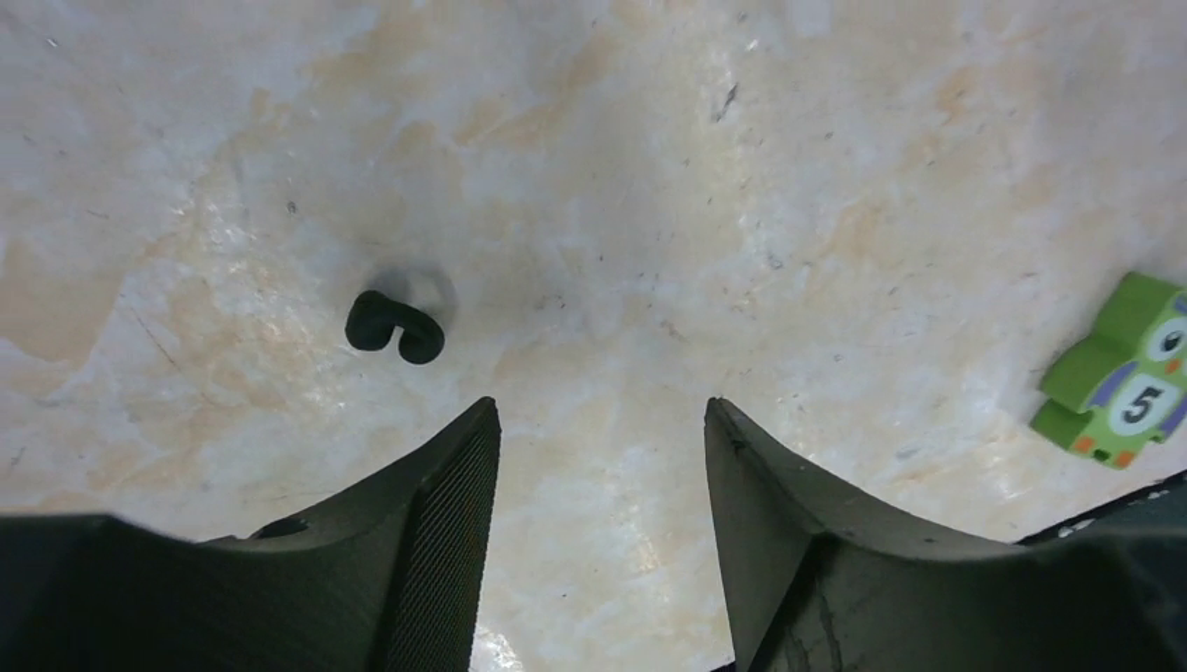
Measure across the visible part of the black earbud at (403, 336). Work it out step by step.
Actual size ~ 2.7 cm
Edge pixels: (350, 312), (438, 353)
Size in the image = sqrt((438 - 350)**2 + (353 - 312)**2) = 97 px
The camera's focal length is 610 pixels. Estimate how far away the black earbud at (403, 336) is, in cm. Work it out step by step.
Depth = focal length * actual size / size in the image = 610 * 2.7 / 97 = 17.0 cm
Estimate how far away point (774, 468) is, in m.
0.099
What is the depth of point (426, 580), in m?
0.086
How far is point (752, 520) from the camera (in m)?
0.102
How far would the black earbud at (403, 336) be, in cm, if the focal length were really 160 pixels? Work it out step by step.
Depth = focal length * actual size / size in the image = 160 * 2.7 / 97 = 4.5 cm
